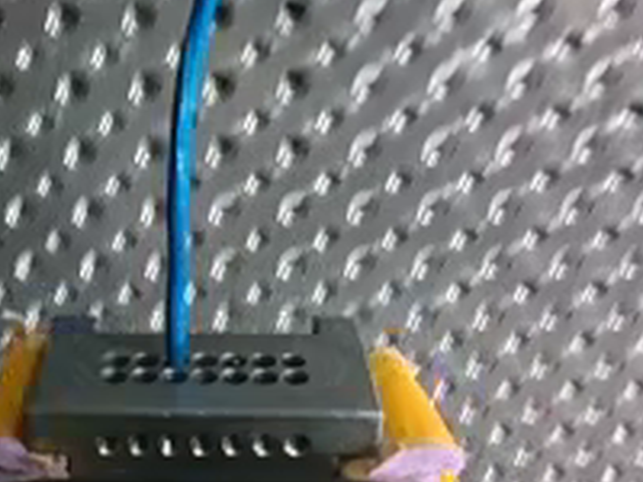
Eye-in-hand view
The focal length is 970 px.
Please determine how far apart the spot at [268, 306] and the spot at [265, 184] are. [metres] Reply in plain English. The distance separating the spot at [268, 306] and the spot at [265, 184] is roughly 0.044 m.
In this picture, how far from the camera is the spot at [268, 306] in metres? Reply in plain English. Along the camera's viewing axis, the spot at [268, 306] is 0.300 m out.
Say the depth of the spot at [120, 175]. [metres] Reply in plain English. In this image, the depth of the spot at [120, 175] is roughly 0.271 m.
